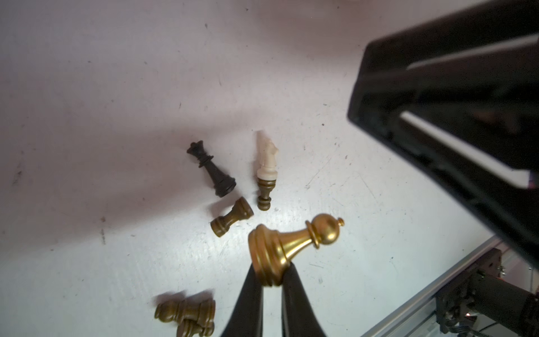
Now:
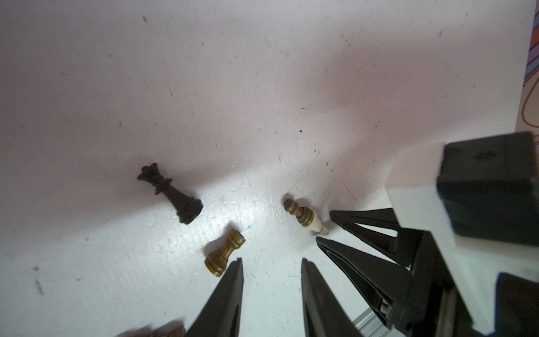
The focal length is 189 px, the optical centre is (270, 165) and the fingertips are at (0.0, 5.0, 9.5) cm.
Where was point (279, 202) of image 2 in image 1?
[303, 188]
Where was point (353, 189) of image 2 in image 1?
[371, 185]
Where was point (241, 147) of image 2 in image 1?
[272, 133]
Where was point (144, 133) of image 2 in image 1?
[196, 114]
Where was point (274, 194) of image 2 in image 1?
[299, 180]
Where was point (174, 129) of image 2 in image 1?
[219, 113]
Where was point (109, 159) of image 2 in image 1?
[169, 132]
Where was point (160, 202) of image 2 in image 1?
[202, 174]
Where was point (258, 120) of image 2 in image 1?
[287, 112]
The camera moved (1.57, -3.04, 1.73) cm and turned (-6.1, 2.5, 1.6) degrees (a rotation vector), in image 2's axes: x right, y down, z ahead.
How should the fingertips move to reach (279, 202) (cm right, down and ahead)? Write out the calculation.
Same point in image 1: (303, 188)
Lens distortion: small
Corrected for the turn = (303, 188) rotated by (6.1, -2.5, -1.6) degrees = (295, 167)
Shift in y = 167 - 202 = -35 px
Pixels from centre = 167 - 165 = 2 px
Depth = (focal length * move down - pixels from centre * move ahead) / shift = (189 * (-3.04) - 2 * 1.73) / (-35) = (-574.56 - 3.46) / (-35) = -578.02 / (-35) = 16.5 cm
Right of the camera: about 0.8 cm
Down from the camera: about 3.0 cm
From the fingertips = (right, down, depth) - fingertips = (0.8, 3.0, 16.5) - (0.0, 5.0, 9.5) = (0.8, -2.0, 7.0) cm
Between the fingers? no
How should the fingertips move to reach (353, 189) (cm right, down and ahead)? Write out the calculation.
Same point in image 1: (371, 185)
Lens distortion: small
Corrected for the turn = (371, 185) rotated by (6.1, -2.5, -1.6) degrees = (360, 162)
Shift in y = 162 - 189 = -27 px
Pixels from centre = 162 - 165 = -3 px
Depth = (focal length * move down - pixels from centre * move ahead) / shift = (189 * (-3.04) - (-3) * 1.73) / (-27) = (-574.56 - (-5.19)) / (-27) = -569.37 / (-27) = 21.1 cm
Right of the camera = (x - centre x) * depth / focal length = (353 - 270) * 21.1 / 189 = 9.3 cm
Down from the camera = (y - centre y) * depth / focal length = (189 - 165) * 21.1 / 189 = 2.7 cm
From the fingertips = (right, down, depth) - fingertips = (9.3, 2.7, 21.1) - (0.0, 5.0, 9.5) = (9.3, -2.3, 11.6) cm
Between the fingers? no
